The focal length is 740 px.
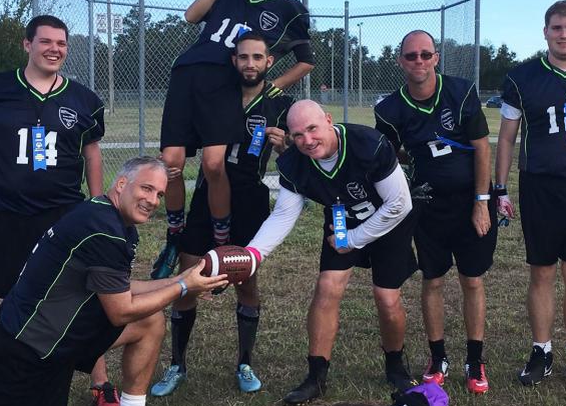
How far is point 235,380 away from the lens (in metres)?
4.64

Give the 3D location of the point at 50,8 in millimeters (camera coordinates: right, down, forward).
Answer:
(-3270, -2753, 10598)

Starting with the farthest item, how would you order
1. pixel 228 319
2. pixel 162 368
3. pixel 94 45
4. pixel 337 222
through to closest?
pixel 94 45, pixel 228 319, pixel 162 368, pixel 337 222

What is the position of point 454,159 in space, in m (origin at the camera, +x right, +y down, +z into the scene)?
(1.02, -0.26, 4.30)

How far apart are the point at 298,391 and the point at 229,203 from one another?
1239 mm

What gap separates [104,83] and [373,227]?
22.3ft

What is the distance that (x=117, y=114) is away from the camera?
1023 centimetres

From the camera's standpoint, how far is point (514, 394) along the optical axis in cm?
423

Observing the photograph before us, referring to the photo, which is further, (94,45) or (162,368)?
(94,45)

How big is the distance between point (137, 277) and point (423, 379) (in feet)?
11.3

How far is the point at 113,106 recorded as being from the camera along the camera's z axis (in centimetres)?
1008

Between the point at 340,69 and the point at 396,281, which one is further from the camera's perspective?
the point at 340,69

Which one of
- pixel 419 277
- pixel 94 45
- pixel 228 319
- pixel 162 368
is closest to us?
pixel 162 368

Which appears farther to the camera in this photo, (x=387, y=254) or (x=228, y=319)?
(x=228, y=319)

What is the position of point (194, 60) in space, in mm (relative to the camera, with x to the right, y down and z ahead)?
(-540, -880, 4570)

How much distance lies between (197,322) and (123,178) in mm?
2507

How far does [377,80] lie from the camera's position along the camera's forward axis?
12.6m

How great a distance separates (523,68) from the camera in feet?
14.3

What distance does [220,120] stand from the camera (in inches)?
177

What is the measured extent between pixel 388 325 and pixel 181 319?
4.40 feet

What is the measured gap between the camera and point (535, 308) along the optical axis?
4440 mm

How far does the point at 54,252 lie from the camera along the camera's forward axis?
3387 millimetres

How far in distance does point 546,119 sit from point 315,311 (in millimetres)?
1757
